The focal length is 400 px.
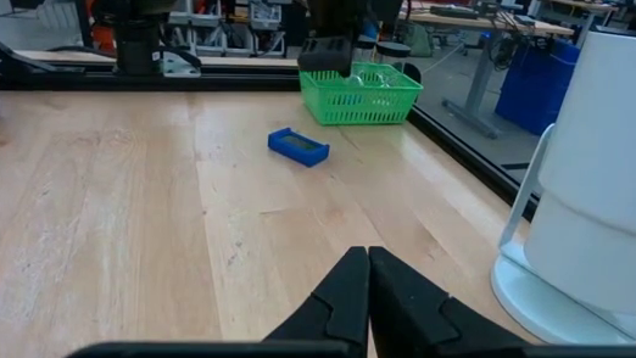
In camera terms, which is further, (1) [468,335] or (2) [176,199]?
(2) [176,199]

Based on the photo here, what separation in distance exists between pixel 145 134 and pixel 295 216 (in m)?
0.219

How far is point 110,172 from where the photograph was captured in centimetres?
37.8

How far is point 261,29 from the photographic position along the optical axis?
2.126 meters

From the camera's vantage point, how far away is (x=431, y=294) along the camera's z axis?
0.074 metres

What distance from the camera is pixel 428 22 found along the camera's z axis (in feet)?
7.288

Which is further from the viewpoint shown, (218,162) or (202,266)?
(218,162)

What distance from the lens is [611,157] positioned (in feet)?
0.657

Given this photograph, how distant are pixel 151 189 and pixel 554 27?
2935mm

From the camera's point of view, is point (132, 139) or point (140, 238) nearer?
point (140, 238)

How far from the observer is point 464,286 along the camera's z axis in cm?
29.5

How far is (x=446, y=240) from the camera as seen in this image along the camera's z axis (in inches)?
13.49

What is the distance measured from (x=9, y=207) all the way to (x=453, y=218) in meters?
0.377

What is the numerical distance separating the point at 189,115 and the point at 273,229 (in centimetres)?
25.2

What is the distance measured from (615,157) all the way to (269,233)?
0.236 metres

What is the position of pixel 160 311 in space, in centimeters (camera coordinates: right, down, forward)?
(-9.9, 8.3, 24.8)

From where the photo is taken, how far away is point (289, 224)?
338 millimetres

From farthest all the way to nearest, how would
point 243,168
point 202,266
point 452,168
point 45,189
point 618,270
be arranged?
point 452,168
point 243,168
point 45,189
point 202,266
point 618,270

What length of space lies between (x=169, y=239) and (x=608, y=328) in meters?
0.317

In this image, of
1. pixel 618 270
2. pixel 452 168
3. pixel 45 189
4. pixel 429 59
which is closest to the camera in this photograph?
pixel 618 270

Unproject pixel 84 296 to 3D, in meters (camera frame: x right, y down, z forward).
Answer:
(-0.148, 0.075, 0.252)

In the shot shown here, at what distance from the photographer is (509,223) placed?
0.994 feet

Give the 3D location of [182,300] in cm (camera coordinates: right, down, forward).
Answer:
(-8.8, 7.9, 25.8)
